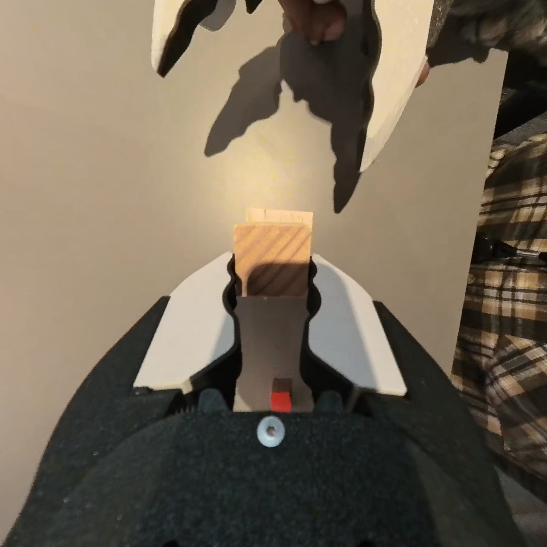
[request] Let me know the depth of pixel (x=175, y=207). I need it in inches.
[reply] 8.6 inches
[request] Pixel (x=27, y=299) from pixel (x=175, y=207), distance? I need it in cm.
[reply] 17.9 centimetres
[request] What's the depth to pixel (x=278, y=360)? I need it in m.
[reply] 0.244 metres
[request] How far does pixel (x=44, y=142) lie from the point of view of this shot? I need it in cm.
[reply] 20.9 centimetres
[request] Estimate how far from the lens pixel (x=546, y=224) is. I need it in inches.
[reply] 9.1 inches
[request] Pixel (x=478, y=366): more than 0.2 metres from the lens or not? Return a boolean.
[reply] true
